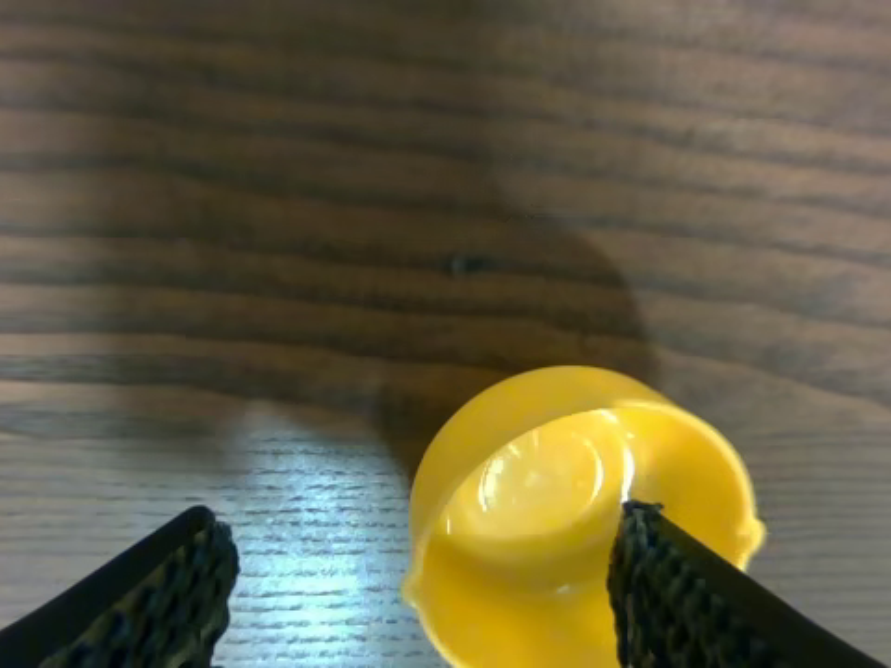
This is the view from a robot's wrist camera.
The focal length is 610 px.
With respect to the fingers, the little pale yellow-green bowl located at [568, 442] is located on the right.
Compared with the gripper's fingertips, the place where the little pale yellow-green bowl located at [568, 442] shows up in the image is higher.
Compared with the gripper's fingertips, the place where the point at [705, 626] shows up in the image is lower.
